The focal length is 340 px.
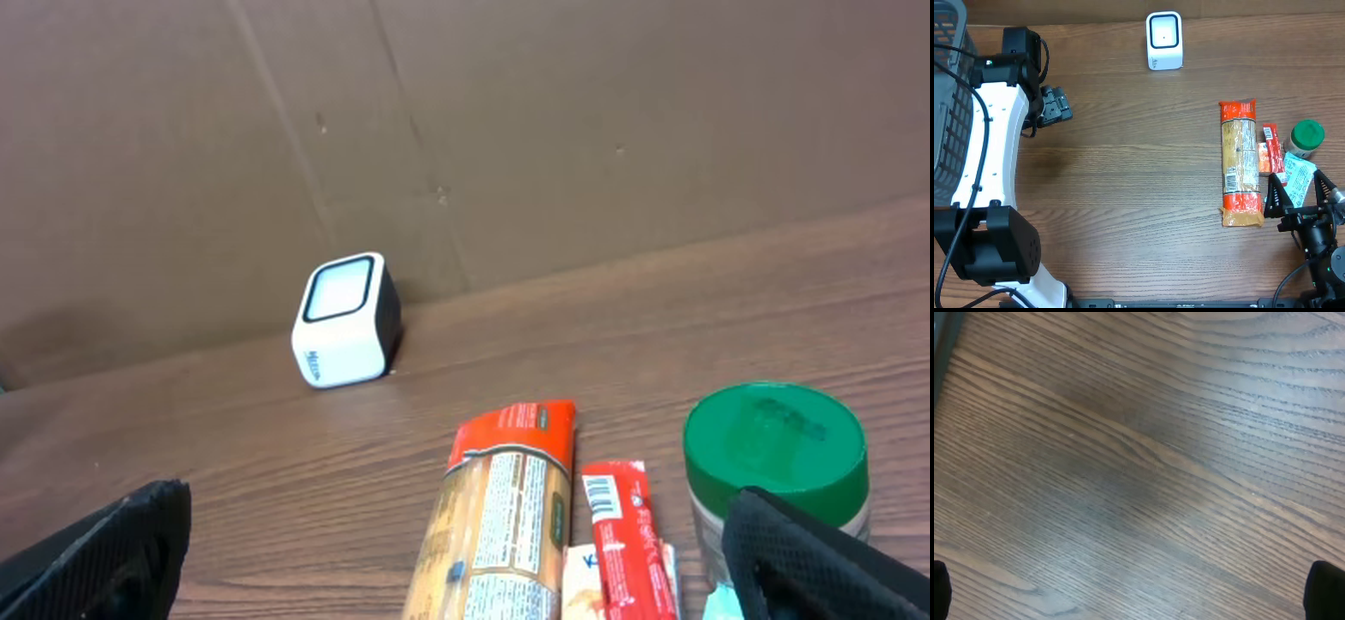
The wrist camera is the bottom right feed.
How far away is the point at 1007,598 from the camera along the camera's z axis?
299mm

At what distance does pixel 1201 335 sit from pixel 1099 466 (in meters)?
0.122

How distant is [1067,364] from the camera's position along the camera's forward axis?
251 millimetres

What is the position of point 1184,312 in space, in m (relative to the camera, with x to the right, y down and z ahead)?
(0.032, -0.108, 0.237)

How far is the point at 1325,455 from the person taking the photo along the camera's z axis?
25.1 cm

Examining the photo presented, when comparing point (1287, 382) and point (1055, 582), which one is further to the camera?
point (1055, 582)

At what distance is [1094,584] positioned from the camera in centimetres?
28.8

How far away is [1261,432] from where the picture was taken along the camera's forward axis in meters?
0.251

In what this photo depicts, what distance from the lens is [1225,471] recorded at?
10.20 inches

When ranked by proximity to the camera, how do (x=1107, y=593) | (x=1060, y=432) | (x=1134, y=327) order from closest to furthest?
(x=1134, y=327), (x=1060, y=432), (x=1107, y=593)

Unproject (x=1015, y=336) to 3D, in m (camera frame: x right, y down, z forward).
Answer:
(-0.094, -0.099, 0.249)

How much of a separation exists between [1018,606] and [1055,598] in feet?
0.123

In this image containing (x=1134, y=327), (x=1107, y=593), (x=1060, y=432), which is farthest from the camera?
(x=1107, y=593)

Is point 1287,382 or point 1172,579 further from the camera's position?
point 1172,579

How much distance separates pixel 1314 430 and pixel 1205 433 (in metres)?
0.077

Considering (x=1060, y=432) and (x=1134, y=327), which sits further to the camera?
(x=1060, y=432)

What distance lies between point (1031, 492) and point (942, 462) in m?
0.081

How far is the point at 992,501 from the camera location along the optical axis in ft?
0.917

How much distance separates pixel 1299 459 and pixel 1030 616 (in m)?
0.263

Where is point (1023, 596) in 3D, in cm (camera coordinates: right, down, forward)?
(-10.4, 11.7, 29.7)

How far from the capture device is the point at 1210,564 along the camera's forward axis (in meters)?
0.276

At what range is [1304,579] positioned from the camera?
0.291 ft

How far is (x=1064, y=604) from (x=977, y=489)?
0.415ft
